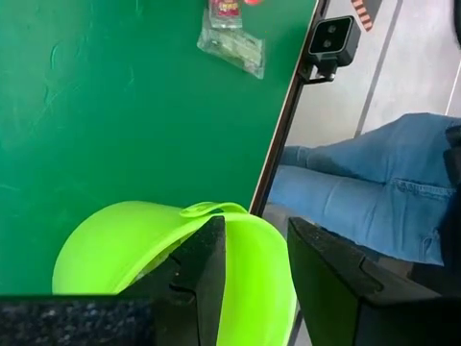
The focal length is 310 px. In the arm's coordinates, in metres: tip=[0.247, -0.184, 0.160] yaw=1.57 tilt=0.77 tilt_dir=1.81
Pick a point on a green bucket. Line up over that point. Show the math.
Green bucket: pixel (125, 236)
Going straight down, the gripper lands at: (91, 173)
Gap right in the image ≈ -0.010 m (as if seen from straight overhead; perspective puts the point's pixel right of the landing spot)
Gap up in the image ≈ -0.025 m
Image right, in the arm's axes = (cos(yaw), sin(yaw)) = (cos(1.57), sin(1.57)) = (0.001, 1.000)
Image up, in the arm's axes = (-sin(yaw), cos(yaw)) = (-1.000, 0.001)
Move = gap right × image right + gap up × image up = -0.010 × (0.001, 1.000) + (-0.025) × (-1.000, 0.001) = (0.025, -0.010) m
Goal = tip + move = (0.247, -0.184) + (0.025, -0.010) = (0.272, -0.194) m
Distance to move = √(0.025² + (-0.010)²) = 0.027 m
Lined up already (within 0.02 m)? 0.027 ≥ 0.02, so no
